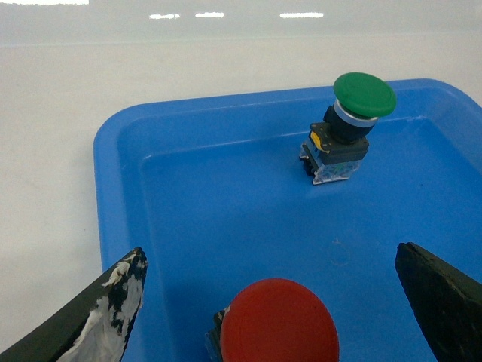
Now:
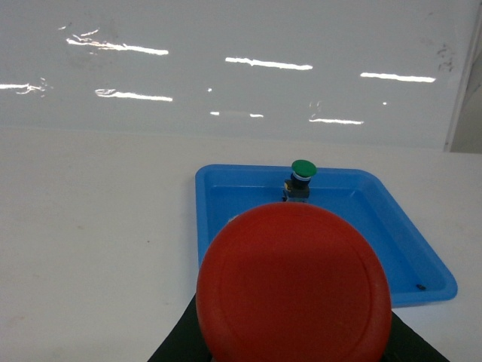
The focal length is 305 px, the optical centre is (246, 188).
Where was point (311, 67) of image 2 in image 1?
out of view
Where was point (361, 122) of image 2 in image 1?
out of view
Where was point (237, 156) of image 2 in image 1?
[189, 74]
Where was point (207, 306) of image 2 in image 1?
on the gripper
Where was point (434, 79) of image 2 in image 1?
out of view
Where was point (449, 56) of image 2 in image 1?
out of view
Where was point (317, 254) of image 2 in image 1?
on the gripper
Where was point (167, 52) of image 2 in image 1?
out of view
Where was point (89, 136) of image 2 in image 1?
out of view
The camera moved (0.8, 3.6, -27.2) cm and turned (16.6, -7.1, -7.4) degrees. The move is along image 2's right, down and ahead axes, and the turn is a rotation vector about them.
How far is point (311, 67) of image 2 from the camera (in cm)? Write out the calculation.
In image 1: out of view, so can't triangulate
Depth by eye: about 63.1 cm
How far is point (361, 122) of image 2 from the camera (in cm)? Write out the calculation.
In image 1: out of view, so can't triangulate
Depth by eye: about 69.5 cm
